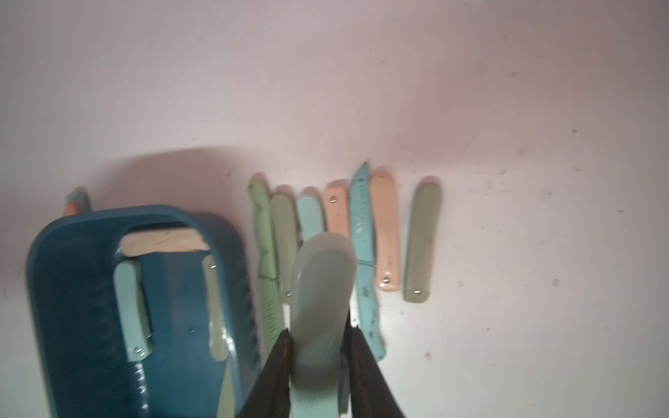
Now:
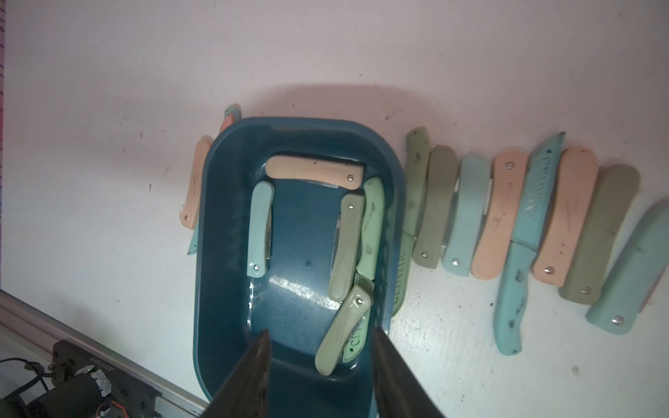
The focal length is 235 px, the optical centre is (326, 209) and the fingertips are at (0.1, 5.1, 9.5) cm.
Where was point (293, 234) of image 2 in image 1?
[169, 305]
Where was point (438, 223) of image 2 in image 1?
[290, 263]
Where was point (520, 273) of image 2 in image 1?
[365, 289]
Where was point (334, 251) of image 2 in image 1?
[208, 312]
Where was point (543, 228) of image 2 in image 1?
[373, 246]
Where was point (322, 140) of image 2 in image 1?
[158, 217]
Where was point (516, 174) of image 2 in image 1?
[340, 206]
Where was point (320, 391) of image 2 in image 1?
out of view
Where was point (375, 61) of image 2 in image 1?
[205, 124]
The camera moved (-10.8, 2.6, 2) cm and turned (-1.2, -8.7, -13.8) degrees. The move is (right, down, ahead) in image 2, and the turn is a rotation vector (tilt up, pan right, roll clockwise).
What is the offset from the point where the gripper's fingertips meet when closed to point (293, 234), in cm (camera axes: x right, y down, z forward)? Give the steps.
Match in image 1: (169, 305)
Lens distortion: small
Corrected for the turn = (169, 305) rotated by (1.2, 8.7, 13.8) degrees = (201, 259)
Shift in x = 201 - 293 = -92 px
Pixels from centre = 201 - 326 = -125 px
Depth = (focal length · move right - pixels from centre · move ahead) / shift = (235 · (-10.8) - (-125) · 2) / (-92) = (-2538 - (-250)) / (-92) = -2288 / (-92) = 24.9 cm
Right of the camera = (x - centre x) · depth / focal length = (293 - 326) · 24.9 / 235 = -3.5 cm
Down from the camera = (y - centre y) · depth / focal length = (234 - 209) · 24.9 / 235 = 2.6 cm
From the fingertips = (right, down, depth) - fingertips = (-3.5, 2.6, 24.9) - (0.1, 5.1, 9.5) = (-3.6, -2.5, 15.4) cm
Would closing now pinch that exact spot? no
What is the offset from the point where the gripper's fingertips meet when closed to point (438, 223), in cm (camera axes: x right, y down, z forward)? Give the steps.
Match in image 1: (290, 263)
Lens distortion: small
Corrected for the turn = (290, 263) rotated by (1.2, 8.7, 13.8) degrees = (315, 251)
Shift in x = 315 - 438 = -123 px
Pixels from centre = 315 - 326 = -11 px
Depth = (focal length · move right - pixels from centre · move ahead) / shift = (235 · (-10.8) - (-11) · 2) / (-123) = (-2538 - (-22)) / (-123) = -2516 / (-123) = 20.5 cm
Right of the camera = (x - centre x) · depth / focal length = (438 - 326) · 20.5 / 235 = 9.8 cm
Down from the camera = (y - centre y) · depth / focal length = (223 - 209) · 20.5 / 235 = 1.2 cm
From the fingertips = (right, down, depth) - fingertips = (9.8, 1.2, 20.5) - (0.1, 5.1, 9.5) = (9.7, -3.9, 11.0) cm
Would closing now pinch that exact spot? no
